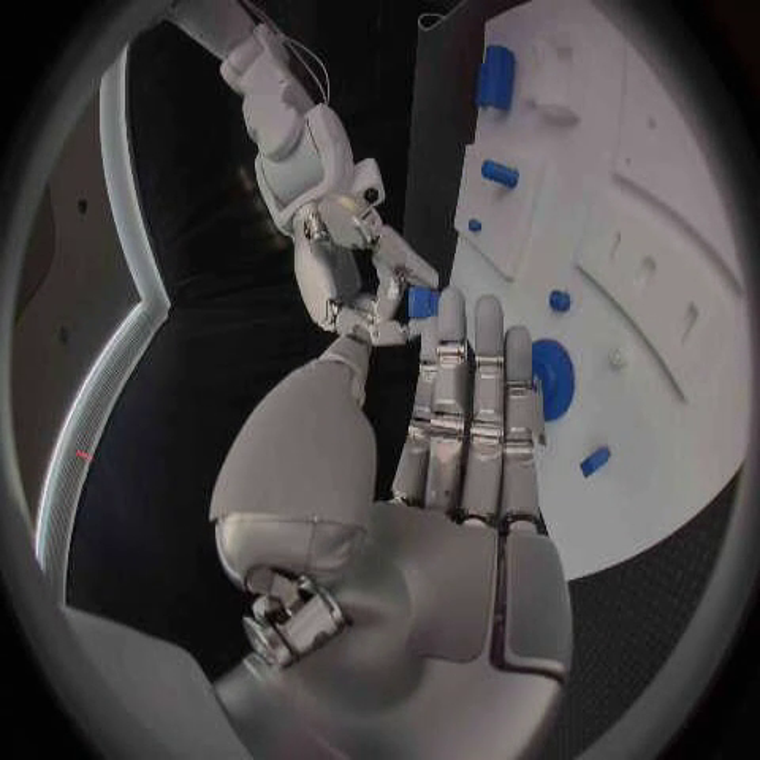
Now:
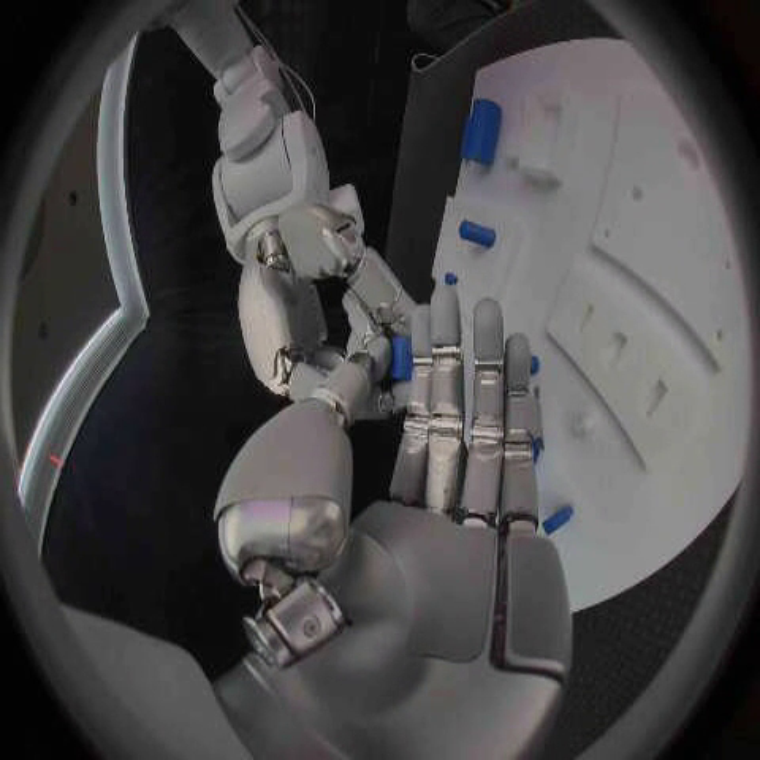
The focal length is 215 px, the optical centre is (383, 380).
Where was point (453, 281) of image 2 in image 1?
[477, 227]
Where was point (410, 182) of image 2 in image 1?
[428, 138]
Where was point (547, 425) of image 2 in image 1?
[582, 361]
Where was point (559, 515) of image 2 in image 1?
[597, 455]
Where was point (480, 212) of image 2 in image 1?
[502, 154]
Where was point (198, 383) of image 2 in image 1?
[227, 363]
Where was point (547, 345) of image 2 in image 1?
[577, 278]
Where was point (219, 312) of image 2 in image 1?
[243, 293]
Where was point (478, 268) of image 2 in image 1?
[503, 209]
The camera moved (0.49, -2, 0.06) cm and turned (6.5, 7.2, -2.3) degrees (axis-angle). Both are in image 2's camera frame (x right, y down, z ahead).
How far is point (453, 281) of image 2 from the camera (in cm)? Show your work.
Match in image 1: (477, 227)
Lens distortion: too large to triangulate
Estimated depth ≈ 24.1 cm
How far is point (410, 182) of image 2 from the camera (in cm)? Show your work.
Match in image 1: (428, 138)
Lens distortion: too large to triangulate
Estimated depth ≈ 41.8 cm
